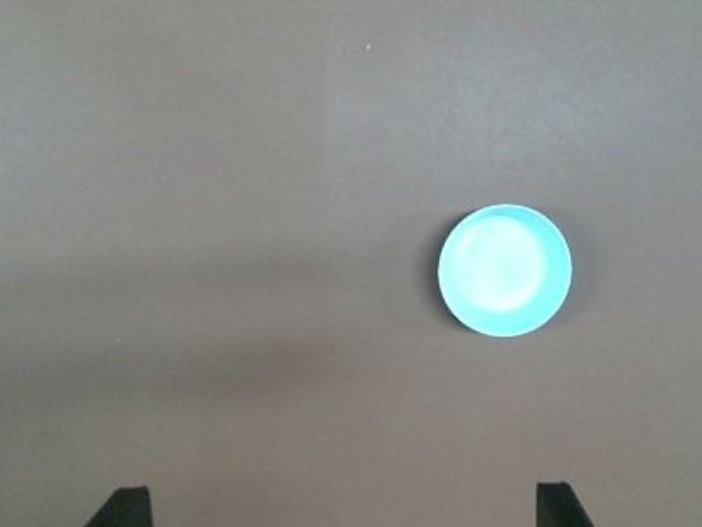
Give me the range from the camera to the surface at x=680, y=68. Reply in plain English.
From where the picture was taken, the surface at x=680, y=68 is about 586 millimetres away.

Say the depth of the blue bowl @ x=505, y=271. Reply in plain English.
Looking through the camera, the blue bowl @ x=505, y=271 is about 617 millimetres away.

Estimate depth: the surface at x=620, y=145. Reply in plain English.
Seen from the camera, the surface at x=620, y=145 lies at a depth of 600 millimetres.

Estimate depth: the surface at x=423, y=438. Reply in plain English.
Looking through the camera, the surface at x=423, y=438 is about 654 millimetres away.

What depth does the camera see the surface at x=154, y=201 at? Reply in plain English.
The camera depth at the surface at x=154, y=201 is 639 millimetres.

Can you tell how far the surface at x=559, y=283 is from the camera? Reply in plain English.
Seen from the camera, the surface at x=559, y=283 lies at a depth of 596 millimetres.

is the surface at x=521, y=448 further away than 1000 millimetres from cam
no

